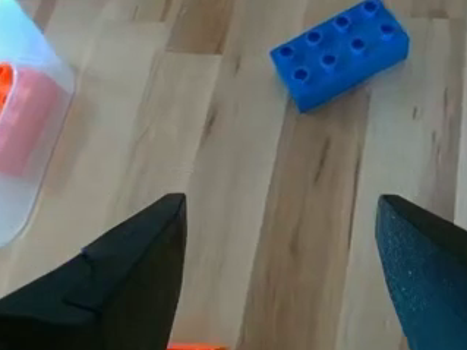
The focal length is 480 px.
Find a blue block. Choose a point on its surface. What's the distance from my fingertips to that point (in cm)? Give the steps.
Where the fingertips would meet: at (290, 219), depth ~ 11.0 cm
Blue block: at (355, 44), depth ~ 23.7 cm
Forward = object depth - fingertip depth = 23.7 - 11.0 = 12.7 cm
Right of the fingertips ~ 4.4 cm
Down from the fingertips ~ -6.5 cm
Distance = sqrt(forward**2 + right**2 + down**2) = sqrt(12.7**2 + 4.4**2 + (-6.5)**2) = 14.9 cm
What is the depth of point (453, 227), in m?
0.089
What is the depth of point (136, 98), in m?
0.285
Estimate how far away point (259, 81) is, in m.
0.268
